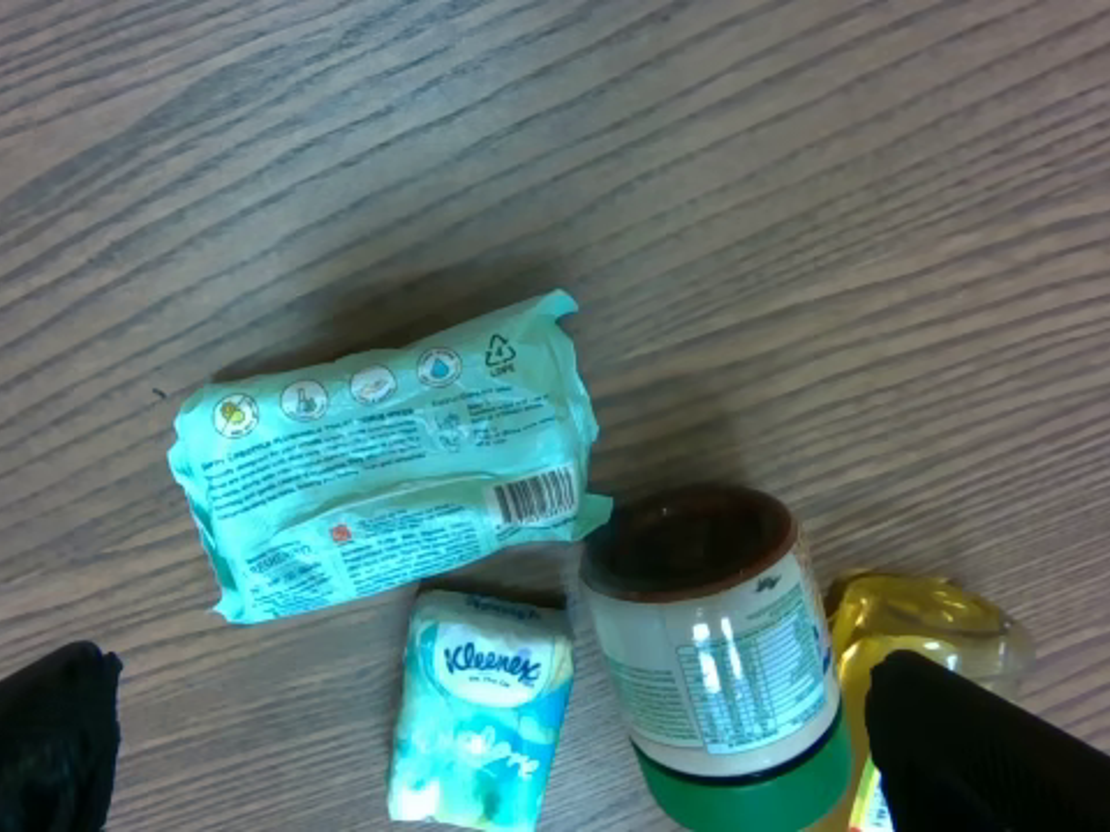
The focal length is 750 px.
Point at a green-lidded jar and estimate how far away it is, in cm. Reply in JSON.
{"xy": [694, 574], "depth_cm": 20.1}
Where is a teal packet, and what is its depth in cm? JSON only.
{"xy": [382, 463], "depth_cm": 21.6}
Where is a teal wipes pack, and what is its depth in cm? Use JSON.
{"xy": [489, 662], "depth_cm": 23.1}
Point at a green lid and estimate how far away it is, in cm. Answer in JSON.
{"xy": [766, 796], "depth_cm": 20.7}
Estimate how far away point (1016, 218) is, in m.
0.239
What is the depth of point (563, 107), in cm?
21.9
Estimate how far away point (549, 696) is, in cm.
23.5
